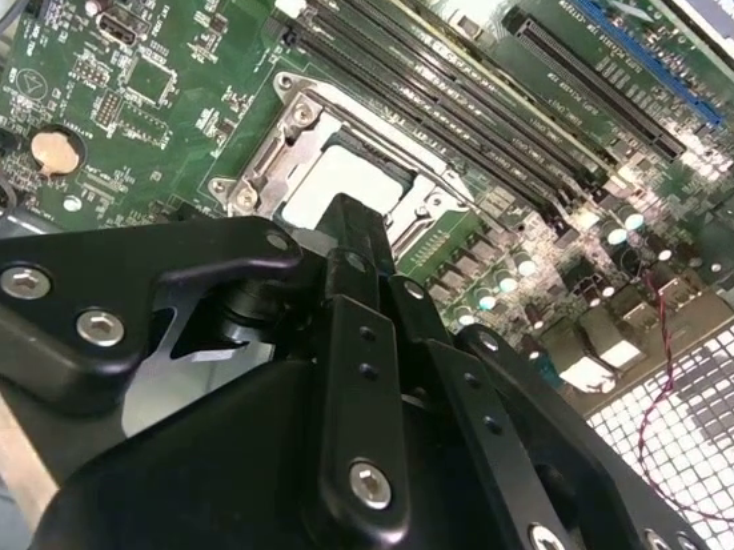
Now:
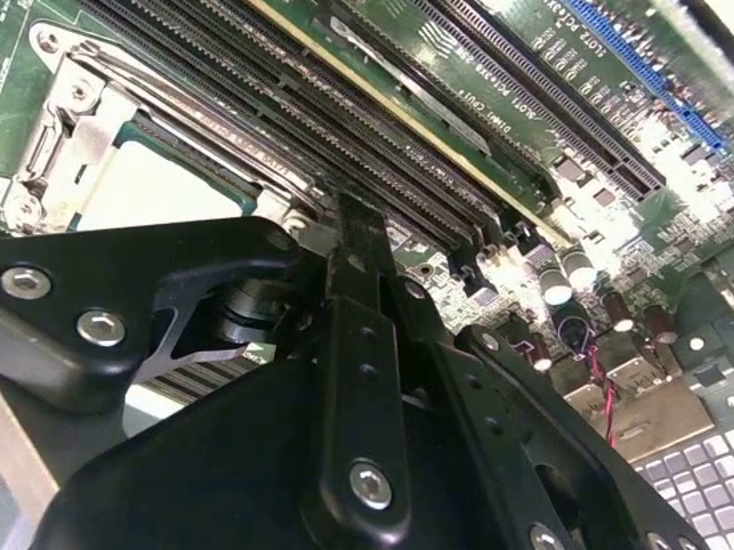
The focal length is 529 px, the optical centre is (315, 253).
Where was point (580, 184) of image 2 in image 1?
[628, 157]
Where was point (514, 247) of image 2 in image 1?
[589, 200]
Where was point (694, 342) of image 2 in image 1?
[714, 267]
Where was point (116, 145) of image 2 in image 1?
[323, 150]
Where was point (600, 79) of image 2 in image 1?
[638, 86]
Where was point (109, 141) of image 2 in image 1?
[318, 147]
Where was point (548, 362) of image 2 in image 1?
[611, 290]
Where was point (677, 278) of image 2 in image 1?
[697, 220]
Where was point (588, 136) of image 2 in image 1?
[635, 121]
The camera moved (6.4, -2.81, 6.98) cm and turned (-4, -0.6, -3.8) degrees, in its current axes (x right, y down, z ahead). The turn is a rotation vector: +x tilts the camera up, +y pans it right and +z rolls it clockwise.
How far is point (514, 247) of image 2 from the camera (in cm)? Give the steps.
Same point in image 1: (589, 200)
Lens distortion: small
With the camera's turn undone = (589, 200) rotated by (4, 0.6, 3.8) degrees = (603, 181)
Disparity in x = 603 − 514 = 89 px
Pixels from centre = 603 − 315 = 288 px
Depth = (focal length × move right − pixels from centre × move ahead) ÷ disparity = (529 × 6.4 − 288 × 6.98) ÷ 89 = (3385.6 − 2010.24) ÷ 89 = 1375.36 ÷ 89 = 15.5 cm
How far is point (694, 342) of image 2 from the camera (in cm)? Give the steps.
Same point in image 1: (714, 267)
Lens distortion: small
With the camera's turn undone = (714, 267) rotated by (4, 0.6, 3.8) degrees = (722, 257)
Disparity in y = 257 − 342 = -85 px
Pixels from centre = 257 − 253 = 4 px
Depth = (focal length × move down − pixels from centre × move ahead) ÷ disparity = (529 × (-2.81) − 4 × 6.98) ÷ (-85) = (-1486.49 − 27.92) ÷ (-85) = -1514.41 ÷ (-85) = 17.8 cm
